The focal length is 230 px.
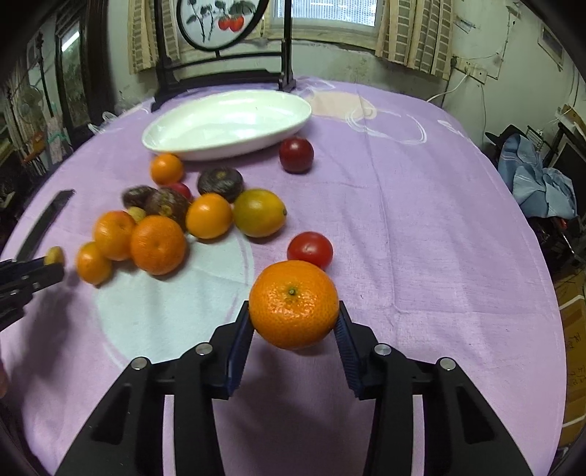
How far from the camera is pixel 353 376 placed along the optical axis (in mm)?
71

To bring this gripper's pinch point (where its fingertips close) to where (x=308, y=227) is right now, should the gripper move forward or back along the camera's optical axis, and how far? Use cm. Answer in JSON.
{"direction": "forward", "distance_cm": 5.8}

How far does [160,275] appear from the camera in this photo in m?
0.148

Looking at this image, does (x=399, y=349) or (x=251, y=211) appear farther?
(x=251, y=211)

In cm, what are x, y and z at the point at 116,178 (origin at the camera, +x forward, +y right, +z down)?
(23.5, -25.5, -10.3)

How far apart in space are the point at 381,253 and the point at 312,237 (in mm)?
64

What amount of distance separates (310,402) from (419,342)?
0.082 metres

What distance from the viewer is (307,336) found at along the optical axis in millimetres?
93

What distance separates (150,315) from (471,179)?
16.42 inches

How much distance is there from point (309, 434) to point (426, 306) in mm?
118

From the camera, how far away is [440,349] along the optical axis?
122mm

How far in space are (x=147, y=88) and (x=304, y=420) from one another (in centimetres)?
166.1

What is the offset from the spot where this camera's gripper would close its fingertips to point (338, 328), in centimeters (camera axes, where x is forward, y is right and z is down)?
(-3.0, 1.9, 0.0)

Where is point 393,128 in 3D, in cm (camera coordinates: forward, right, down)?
(31.4, 16.6, -20.5)

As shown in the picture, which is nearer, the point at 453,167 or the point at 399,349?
the point at 399,349

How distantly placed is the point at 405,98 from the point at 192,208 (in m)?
0.584

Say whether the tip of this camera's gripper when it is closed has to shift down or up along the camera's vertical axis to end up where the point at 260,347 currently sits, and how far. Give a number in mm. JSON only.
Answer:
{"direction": "down", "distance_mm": 24}

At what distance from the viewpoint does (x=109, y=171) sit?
24.7 cm

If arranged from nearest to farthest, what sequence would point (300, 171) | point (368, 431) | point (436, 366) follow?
point (436, 366) < point (368, 431) < point (300, 171)

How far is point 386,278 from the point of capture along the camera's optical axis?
159mm

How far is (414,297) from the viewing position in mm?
148

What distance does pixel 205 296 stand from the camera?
149mm

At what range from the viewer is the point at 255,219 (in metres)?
0.160

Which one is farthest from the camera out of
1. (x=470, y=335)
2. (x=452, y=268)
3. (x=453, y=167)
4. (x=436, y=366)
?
(x=453, y=167)

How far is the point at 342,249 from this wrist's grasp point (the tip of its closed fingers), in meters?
0.069

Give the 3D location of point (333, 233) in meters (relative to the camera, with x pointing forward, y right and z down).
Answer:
(0.184, 0.032, -0.013)

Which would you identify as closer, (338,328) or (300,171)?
(338,328)
